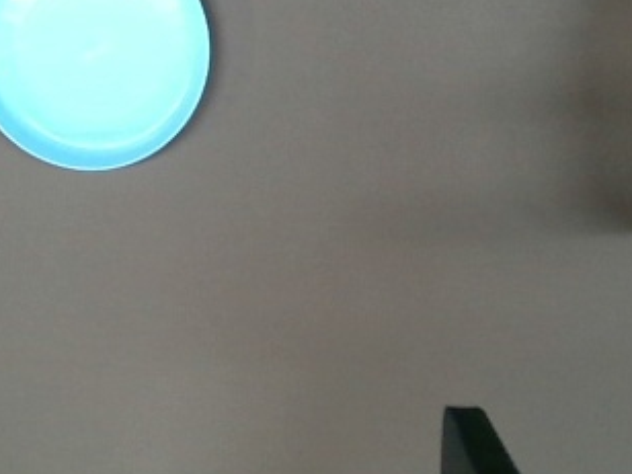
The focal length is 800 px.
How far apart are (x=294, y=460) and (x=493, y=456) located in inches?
22.69

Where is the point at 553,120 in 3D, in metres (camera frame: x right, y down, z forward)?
(0.180, -0.090, 0.614)

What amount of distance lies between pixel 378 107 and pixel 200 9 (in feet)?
0.506

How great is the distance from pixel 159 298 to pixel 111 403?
10.2 centimetres

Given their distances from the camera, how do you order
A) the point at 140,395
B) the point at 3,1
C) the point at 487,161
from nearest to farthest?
the point at 3,1
the point at 487,161
the point at 140,395

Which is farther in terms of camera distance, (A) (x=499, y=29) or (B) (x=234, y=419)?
(B) (x=234, y=419)

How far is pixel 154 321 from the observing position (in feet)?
2.137

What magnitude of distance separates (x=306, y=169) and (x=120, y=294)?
0.600ft

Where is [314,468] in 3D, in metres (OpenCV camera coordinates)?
(-0.002, 0.193, 0.692)

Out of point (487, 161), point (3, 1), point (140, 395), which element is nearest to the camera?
point (3, 1)

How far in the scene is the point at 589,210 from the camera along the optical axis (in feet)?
2.083

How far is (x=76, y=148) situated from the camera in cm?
60.0

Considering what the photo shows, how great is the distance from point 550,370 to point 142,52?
41.3cm

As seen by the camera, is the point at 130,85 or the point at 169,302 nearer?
the point at 130,85

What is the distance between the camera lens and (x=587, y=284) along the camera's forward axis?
2.140 ft

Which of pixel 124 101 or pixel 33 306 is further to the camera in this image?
pixel 33 306

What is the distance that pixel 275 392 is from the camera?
67.2 cm

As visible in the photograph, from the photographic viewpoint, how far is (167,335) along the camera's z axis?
655mm

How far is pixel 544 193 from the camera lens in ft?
2.068

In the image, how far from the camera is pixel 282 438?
683mm

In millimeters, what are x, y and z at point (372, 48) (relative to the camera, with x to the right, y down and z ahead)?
(42, -143, 594)

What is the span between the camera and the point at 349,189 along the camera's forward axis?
0.625 meters

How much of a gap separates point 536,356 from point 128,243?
13.42 inches
